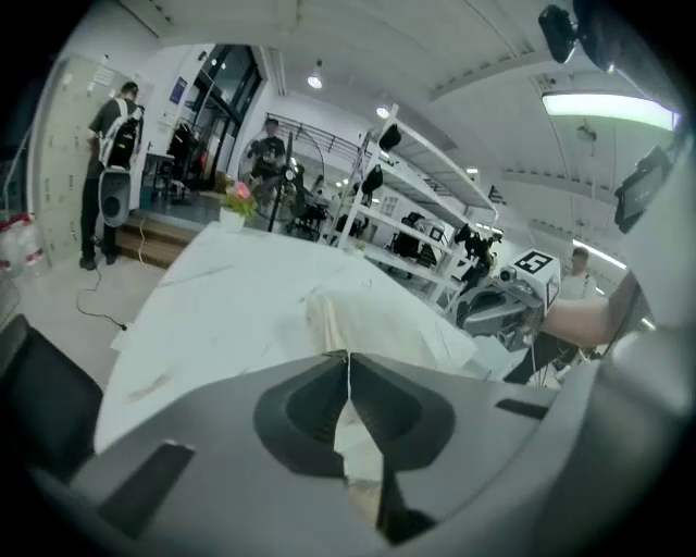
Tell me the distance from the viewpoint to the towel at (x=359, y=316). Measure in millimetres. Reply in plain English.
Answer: That's 343 mm.
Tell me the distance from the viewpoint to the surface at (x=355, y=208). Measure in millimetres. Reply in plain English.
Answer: That's 1370 mm.
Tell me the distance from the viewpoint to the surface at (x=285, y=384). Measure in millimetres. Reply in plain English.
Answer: That's 62 mm.
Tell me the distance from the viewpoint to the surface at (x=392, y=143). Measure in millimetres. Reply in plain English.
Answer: That's 1136 mm.
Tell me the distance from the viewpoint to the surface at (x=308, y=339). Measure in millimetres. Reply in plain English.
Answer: That's 230 mm.
